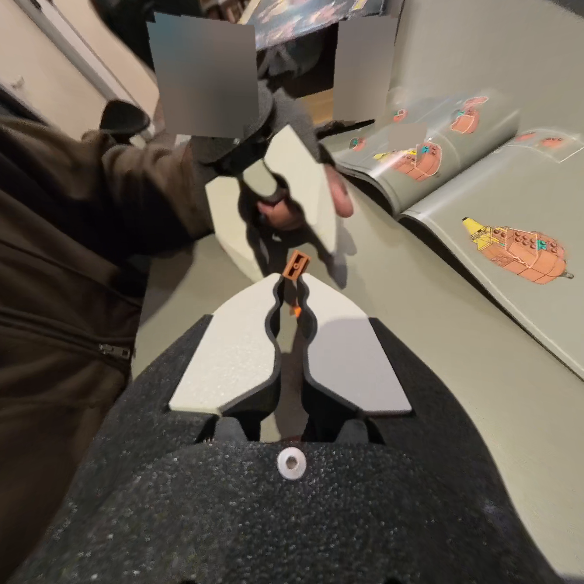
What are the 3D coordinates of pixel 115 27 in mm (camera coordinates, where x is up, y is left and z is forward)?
(130, 87, 121)

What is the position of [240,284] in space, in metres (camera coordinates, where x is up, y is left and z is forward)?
(0.009, 0.059, 0.281)

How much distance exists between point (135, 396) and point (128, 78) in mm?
3870

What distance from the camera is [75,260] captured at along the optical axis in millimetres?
266

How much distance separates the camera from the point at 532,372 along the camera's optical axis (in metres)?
0.157

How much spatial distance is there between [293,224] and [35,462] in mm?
287

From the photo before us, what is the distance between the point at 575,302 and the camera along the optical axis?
160 millimetres

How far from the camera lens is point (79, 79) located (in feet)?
7.151

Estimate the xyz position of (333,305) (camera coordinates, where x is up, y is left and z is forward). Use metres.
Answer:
(-0.006, -0.017, 0.102)

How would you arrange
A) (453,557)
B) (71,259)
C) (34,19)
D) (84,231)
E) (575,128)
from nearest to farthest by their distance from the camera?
(453,557)
(575,128)
(71,259)
(84,231)
(34,19)

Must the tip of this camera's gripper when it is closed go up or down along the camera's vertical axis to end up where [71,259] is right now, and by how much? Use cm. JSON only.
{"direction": "up", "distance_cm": 2.6}

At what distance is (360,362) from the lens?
3.05 inches

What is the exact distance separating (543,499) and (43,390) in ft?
1.184

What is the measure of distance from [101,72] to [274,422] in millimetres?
3528

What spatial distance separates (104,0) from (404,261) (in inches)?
9.49

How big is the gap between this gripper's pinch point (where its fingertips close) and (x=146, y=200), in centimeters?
25.3

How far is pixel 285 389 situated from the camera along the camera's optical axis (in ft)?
0.692

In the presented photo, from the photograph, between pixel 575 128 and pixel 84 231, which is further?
pixel 84 231

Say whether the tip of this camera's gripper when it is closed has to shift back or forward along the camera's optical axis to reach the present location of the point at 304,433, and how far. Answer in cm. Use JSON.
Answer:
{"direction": "forward", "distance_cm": 4.6}

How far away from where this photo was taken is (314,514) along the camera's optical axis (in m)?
0.043

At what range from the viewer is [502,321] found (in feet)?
0.571

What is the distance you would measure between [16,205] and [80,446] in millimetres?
229

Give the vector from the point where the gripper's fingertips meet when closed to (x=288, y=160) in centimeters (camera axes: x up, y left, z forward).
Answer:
(7.7, 0.2, 1.4)

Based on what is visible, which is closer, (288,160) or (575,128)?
(288,160)

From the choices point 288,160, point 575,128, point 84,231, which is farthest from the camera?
point 84,231

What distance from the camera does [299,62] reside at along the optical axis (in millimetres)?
395

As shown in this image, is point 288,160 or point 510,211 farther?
point 510,211
